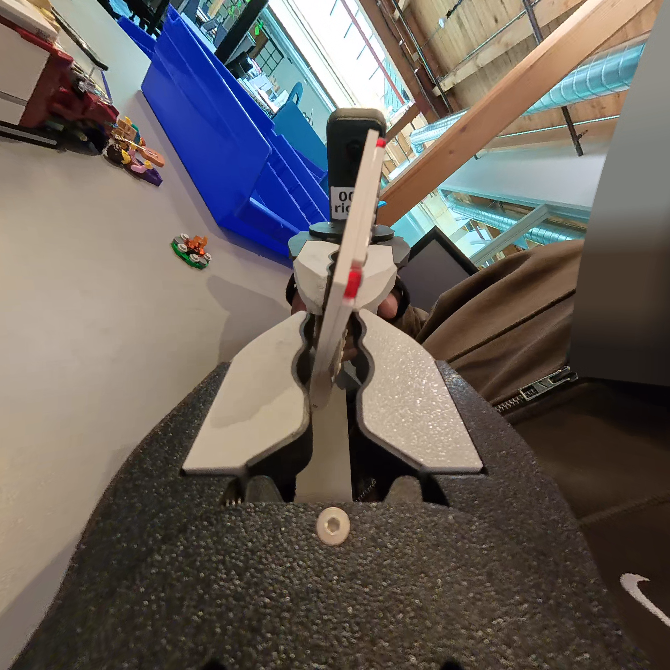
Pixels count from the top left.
(1) i need the depth for the grey worktop located at (90, 326)
(A) 141 millimeters
(B) 94 millimeters
Solution: (A)
(2) Find the depth of pixel (503, 45).
(A) 6015 millimeters
(B) 3037 millimeters
Solution: (B)
(3) What distance separates pixel (559, 323) from the camera?
(A) 138 millimeters
(B) 81 millimeters
(C) 236 millimeters
Solution: (C)
